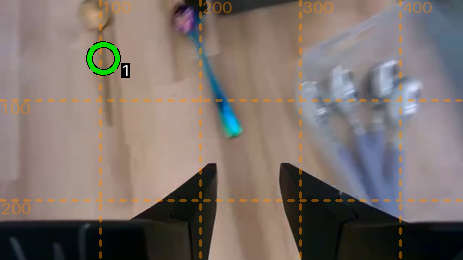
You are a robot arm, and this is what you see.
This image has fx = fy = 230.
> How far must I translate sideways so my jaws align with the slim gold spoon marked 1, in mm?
The lateral offset of the slim gold spoon marked 1 from the gripper fingertips is 182 mm to the left.
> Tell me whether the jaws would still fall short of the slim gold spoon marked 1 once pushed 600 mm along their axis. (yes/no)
No.
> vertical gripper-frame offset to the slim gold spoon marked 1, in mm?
Seen from the wrist camera, the slim gold spoon marked 1 sits off the gripper axis vertically, at 39 mm up.
